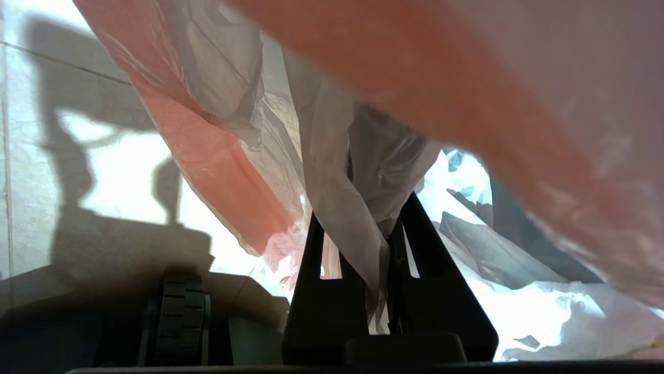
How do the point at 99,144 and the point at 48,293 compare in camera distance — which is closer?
the point at 99,144

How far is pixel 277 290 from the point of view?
1.970 ft

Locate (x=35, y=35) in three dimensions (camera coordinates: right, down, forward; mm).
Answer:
(-240, -124, 270)

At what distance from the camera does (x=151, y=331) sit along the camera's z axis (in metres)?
0.409

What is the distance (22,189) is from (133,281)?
19.7 cm

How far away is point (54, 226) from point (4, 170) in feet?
0.286

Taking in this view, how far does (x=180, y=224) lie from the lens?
443 mm

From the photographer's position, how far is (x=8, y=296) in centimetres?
45.8

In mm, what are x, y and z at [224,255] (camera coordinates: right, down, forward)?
(-163, 100, 505)

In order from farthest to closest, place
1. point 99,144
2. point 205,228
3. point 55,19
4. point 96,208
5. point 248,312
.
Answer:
point 248,312
point 205,228
point 96,208
point 99,144
point 55,19

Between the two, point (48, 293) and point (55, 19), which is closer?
point (55, 19)

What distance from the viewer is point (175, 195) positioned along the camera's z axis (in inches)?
16.11

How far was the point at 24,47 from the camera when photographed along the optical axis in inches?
10.78

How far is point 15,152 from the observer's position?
330 millimetres

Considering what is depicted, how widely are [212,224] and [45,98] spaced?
0.731 ft

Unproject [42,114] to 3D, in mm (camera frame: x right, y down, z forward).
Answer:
(-271, -69, 311)

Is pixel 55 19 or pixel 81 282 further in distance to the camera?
pixel 81 282

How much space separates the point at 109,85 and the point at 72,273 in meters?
0.300

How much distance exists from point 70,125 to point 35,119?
0.027 meters

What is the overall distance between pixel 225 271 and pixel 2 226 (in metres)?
0.271

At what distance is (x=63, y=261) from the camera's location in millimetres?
439

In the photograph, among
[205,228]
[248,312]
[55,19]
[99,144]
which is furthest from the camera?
[248,312]

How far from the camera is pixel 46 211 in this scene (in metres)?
0.382
